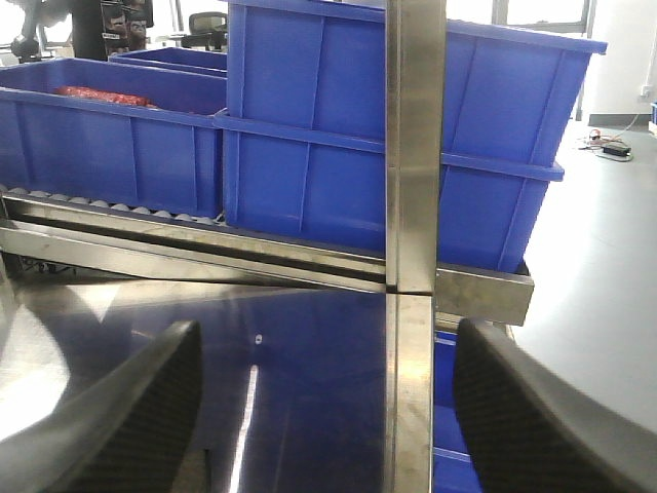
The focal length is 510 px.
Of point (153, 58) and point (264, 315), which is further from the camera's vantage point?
point (153, 58)

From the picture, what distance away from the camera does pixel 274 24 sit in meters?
0.650

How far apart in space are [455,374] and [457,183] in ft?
2.029

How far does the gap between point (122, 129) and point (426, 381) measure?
582mm

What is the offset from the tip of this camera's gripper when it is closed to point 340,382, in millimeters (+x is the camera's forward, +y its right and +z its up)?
(393, 12, -124)

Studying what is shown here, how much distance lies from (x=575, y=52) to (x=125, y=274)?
0.662 m

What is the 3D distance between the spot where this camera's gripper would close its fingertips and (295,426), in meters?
0.372

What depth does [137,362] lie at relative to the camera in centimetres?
9.6

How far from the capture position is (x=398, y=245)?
646mm

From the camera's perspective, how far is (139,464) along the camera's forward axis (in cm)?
7.5

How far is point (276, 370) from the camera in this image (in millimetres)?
534

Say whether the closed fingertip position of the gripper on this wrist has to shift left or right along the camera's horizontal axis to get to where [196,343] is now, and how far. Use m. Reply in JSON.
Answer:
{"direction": "left", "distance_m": 0.028}

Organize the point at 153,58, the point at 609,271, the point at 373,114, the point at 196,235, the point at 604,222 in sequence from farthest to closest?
the point at 604,222, the point at 609,271, the point at 153,58, the point at 196,235, the point at 373,114

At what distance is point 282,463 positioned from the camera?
0.423 m

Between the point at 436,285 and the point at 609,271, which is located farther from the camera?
the point at 609,271

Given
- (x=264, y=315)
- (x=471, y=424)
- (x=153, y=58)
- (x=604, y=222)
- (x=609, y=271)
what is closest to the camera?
(x=471, y=424)

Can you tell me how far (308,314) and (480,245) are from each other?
27.8 centimetres

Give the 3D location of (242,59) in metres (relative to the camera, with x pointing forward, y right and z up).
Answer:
(0.674, -0.112, 0.226)

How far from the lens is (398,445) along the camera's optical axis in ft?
1.429

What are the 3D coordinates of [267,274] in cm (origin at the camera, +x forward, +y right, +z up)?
(71.3, -8.5, -6.3)

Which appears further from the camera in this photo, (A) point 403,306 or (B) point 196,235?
(B) point 196,235

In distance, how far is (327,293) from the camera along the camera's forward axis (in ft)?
2.228

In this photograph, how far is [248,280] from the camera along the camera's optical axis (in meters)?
0.715

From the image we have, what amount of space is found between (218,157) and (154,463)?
73.7 centimetres

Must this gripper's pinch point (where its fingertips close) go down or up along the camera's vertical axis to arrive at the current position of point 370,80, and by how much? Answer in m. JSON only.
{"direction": "up", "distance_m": 0.223}

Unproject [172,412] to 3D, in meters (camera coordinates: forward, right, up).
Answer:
(0.091, -0.028, -0.032)

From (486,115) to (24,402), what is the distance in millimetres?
610
